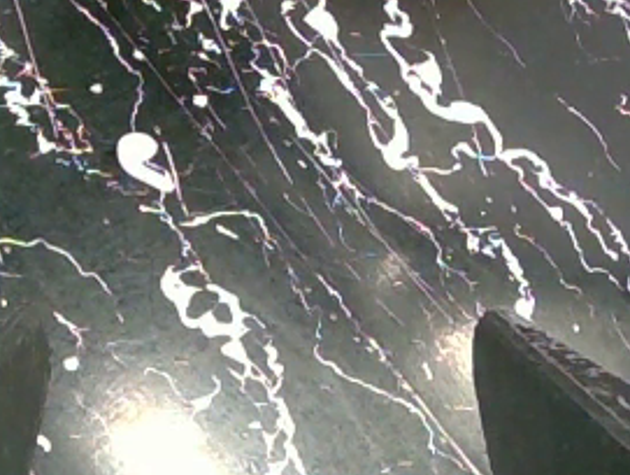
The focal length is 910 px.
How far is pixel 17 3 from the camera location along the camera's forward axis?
409 mm

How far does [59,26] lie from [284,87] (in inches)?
4.37

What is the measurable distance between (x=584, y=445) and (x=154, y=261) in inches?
12.45

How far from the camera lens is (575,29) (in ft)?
1.687

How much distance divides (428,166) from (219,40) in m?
0.122

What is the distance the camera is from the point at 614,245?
1.590 feet

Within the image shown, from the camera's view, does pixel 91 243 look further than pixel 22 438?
Yes

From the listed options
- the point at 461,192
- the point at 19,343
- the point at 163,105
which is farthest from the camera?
the point at 461,192

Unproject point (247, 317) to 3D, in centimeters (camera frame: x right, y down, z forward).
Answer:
(-3.1, 3.6, 40.8)

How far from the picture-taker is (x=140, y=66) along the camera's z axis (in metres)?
0.421

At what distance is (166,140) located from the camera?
0.417m

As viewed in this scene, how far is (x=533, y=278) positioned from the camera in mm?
463

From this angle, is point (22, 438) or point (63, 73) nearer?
point (22, 438)

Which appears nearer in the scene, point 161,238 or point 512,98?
point 161,238

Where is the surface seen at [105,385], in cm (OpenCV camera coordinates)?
(-8.8, 6.2, 38.0)

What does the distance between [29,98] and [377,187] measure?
0.558 ft

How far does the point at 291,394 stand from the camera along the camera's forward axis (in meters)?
0.406

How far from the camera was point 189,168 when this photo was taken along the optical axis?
416 mm

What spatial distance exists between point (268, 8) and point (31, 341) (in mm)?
340

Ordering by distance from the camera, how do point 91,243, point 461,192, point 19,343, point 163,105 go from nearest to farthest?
point 19,343, point 91,243, point 163,105, point 461,192

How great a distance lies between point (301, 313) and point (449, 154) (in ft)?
0.386

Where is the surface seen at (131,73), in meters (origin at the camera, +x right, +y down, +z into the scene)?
(-0.086, -0.077, 0.419)

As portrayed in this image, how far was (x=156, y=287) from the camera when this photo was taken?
398mm
